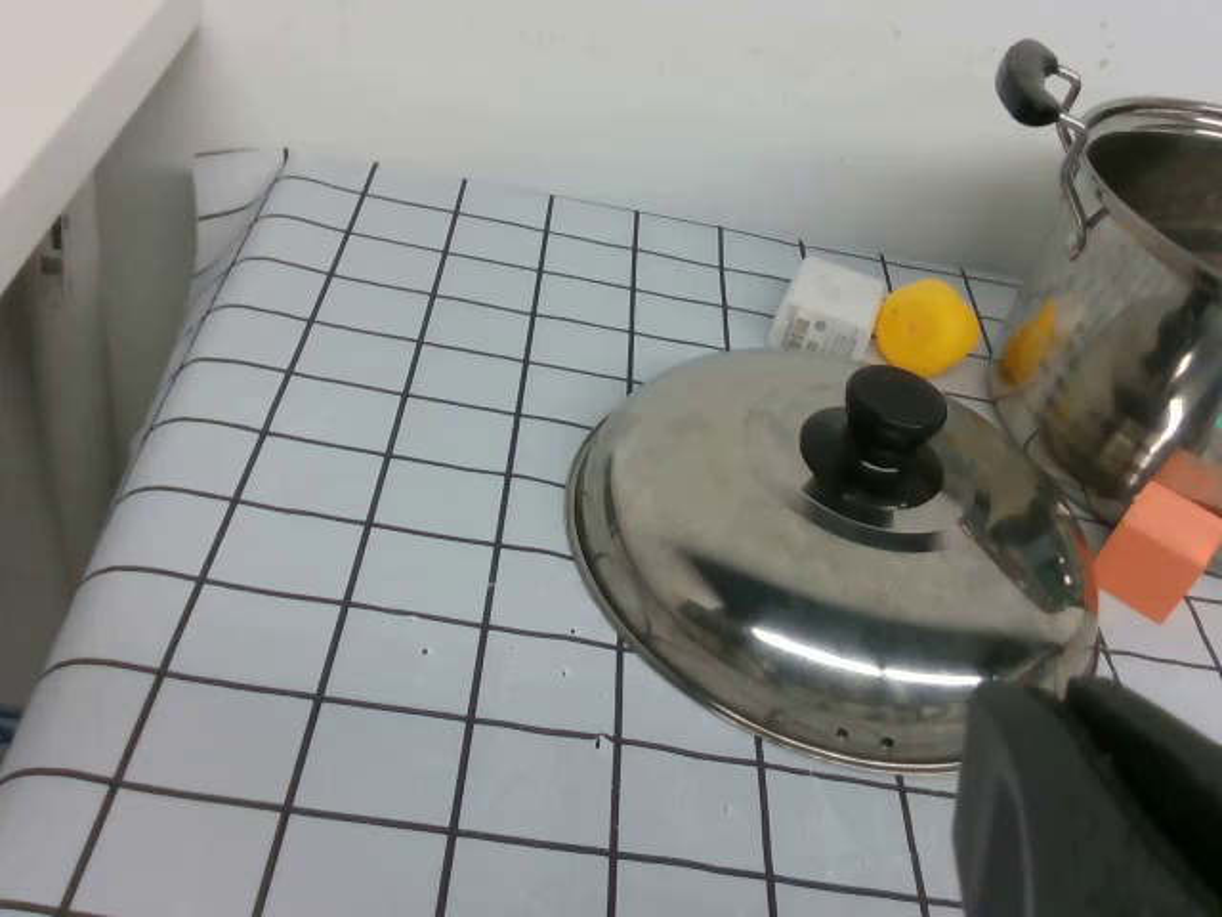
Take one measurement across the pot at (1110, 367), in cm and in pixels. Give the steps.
Real size ≈ 21.4 cm
Opposite edges: (1106, 104), (1106, 518)
Size in pixels = 518 − 104 = 414 px
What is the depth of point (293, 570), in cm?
43.2
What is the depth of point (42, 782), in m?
0.349
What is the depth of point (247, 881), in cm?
33.6
